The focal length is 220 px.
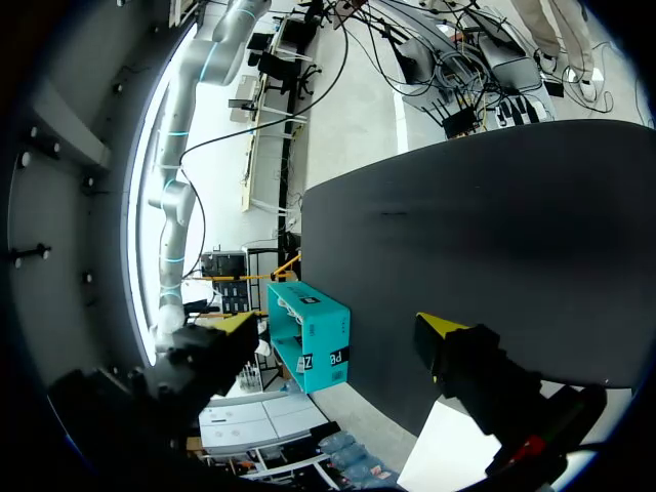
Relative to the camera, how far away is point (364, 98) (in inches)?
67.81

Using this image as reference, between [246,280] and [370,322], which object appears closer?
[370,322]

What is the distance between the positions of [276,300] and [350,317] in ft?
1.358

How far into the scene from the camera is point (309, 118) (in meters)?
2.780

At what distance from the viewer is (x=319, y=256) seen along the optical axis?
80.5 cm

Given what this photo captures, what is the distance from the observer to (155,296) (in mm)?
2470

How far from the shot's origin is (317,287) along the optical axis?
2.684 ft

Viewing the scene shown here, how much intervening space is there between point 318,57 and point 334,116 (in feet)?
5.279

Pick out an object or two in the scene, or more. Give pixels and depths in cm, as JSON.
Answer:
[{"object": "shoebox", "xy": [313, 344], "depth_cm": 56.3}]

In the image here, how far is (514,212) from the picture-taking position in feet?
0.801

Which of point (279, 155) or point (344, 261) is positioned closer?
point (344, 261)

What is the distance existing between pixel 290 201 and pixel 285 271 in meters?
1.140

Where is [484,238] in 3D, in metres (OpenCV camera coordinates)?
(0.249, -0.004, 0.294)

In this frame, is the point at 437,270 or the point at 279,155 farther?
the point at 279,155

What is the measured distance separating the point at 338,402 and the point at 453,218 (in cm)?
275.6

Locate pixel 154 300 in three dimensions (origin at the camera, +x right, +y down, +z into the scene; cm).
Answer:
(-285.4, 95.5, 246.0)

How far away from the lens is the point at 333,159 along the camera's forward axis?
86.93 inches

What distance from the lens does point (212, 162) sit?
2849 millimetres
